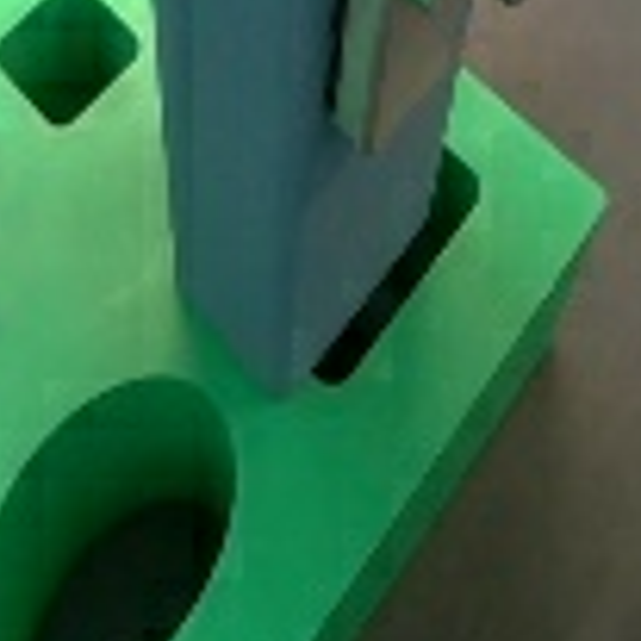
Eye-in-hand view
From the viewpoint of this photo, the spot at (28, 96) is 23.9 centimetres away.
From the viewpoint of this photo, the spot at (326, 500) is 18.6 centimetres away.
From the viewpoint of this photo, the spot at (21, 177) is 20.8 centimetres away.
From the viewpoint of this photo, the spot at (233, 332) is 18.9 centimetres away.
